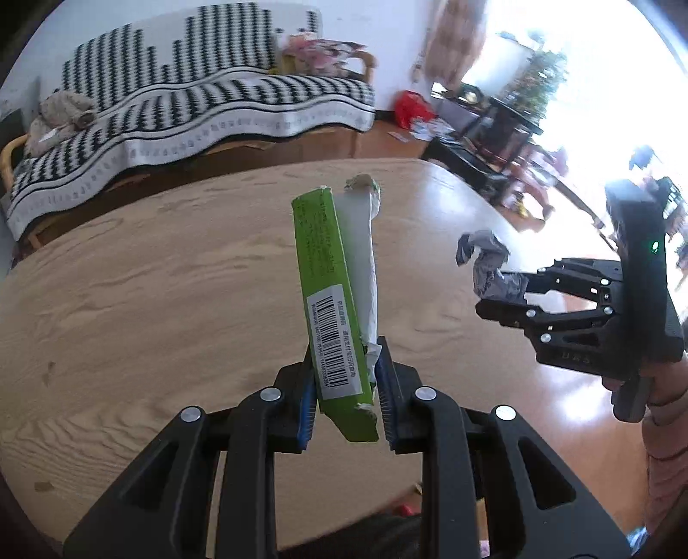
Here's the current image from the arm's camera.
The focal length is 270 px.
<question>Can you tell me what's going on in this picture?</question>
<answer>A gripper holds a torn packet with a barcode above a large table, while another gripper at the right holds a crumpled grey scrap, in a room with a patterned seat and a bright window.</answer>
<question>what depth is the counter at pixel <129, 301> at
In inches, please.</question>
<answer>10.1</answer>
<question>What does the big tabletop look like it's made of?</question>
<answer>Wood, or a wood-look surface</answer>
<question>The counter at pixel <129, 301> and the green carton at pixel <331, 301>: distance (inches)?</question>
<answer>12.2</answer>
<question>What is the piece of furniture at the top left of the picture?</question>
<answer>A sofa or bench with a patterned cover</answer>
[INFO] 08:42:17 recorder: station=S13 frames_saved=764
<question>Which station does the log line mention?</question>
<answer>The log line mentions station S13.</answer>
